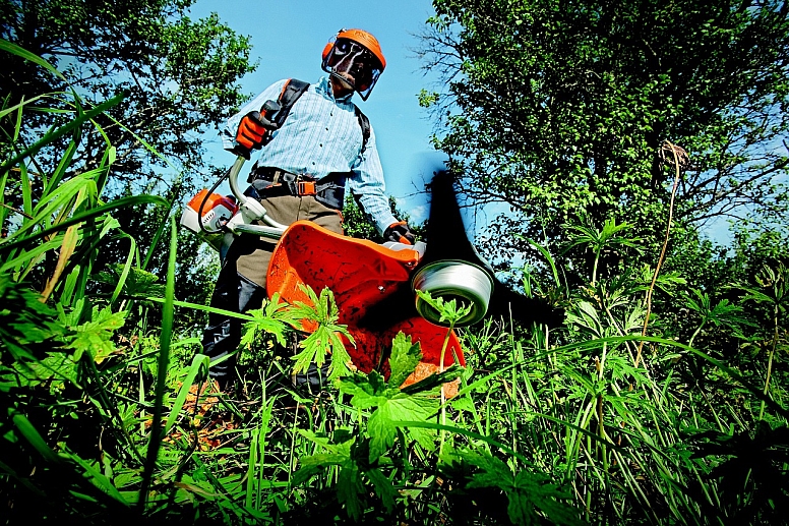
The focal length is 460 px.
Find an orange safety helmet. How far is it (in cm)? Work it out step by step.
Position in the image: (354, 59)
Opposite edges: (334, 37), (375, 81)
Span in the image = sqrt((375 - 334)^2 + (81 - 37)^2) = 60 px
Real span: about 28.4 cm
Distance = focal length * real span / span in the image = 460 * 28.4 / 60 = 217.7 cm
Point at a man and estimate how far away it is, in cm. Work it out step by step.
Position in the image: (303, 179)
Opposite edges: (218, 381), (367, 33)
Span in the image = sqrt((367 - 218)^2 + (381 - 33)^2) = 379 px
Real span: about 169.7 cm
Distance = focal length * real span / span in the image = 460 * 169.7 / 379 = 206.0 cm
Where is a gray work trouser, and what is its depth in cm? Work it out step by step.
Position in the image: (253, 279)
Opposite edges: (210, 374), (300, 197)
Span in the image = sqrt((300 - 210)^2 + (374 - 197)^2) = 199 px
Real span: about 82.1 cm
Distance = focal length * real span / span in the image = 460 * 82.1 / 199 = 189.8 cm
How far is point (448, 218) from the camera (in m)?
1.13
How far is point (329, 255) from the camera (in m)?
1.38
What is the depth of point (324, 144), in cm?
209.5
